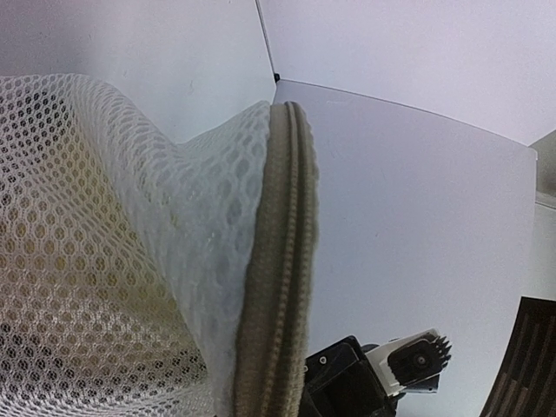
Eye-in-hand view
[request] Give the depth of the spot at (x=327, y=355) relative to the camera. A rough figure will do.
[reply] 23cm
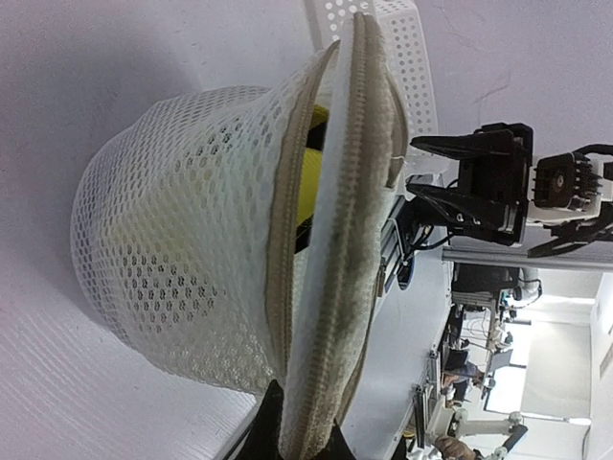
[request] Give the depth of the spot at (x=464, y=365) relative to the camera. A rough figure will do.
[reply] 284cm
